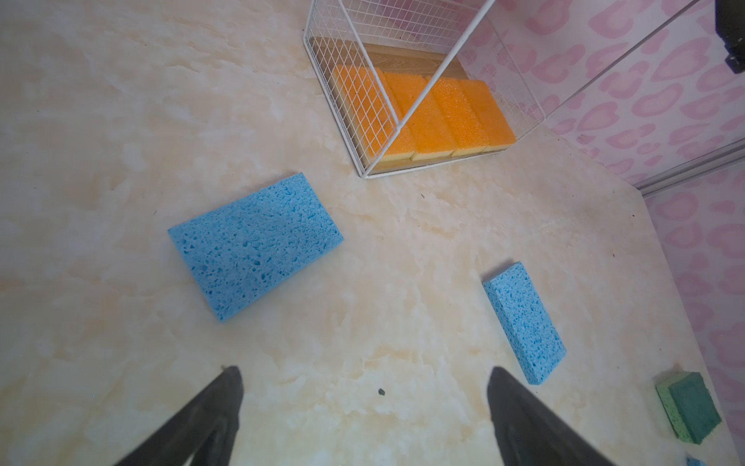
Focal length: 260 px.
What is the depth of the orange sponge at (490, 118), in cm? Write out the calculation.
Actual span ≈ 12.1 cm
Edge pixels: (475, 80), (502, 148)
Span in the image = √((502 - 475)² + (148 - 80)²) = 73 px
Distance = focal length · actual span / span in the image = 260 · 12.1 / 73 = 43.1 cm
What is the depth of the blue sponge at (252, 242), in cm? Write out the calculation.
Actual span ≈ 11.6 cm
Edge pixels: (194, 276), (320, 203)
Span in the image = √((320 - 194)² + (276 - 203)²) = 146 px
Distance = focal length · actual span / span in the image = 260 · 11.6 / 146 = 20.7 cm
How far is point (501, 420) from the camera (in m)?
0.085
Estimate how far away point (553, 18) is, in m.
0.449
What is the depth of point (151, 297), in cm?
18.7
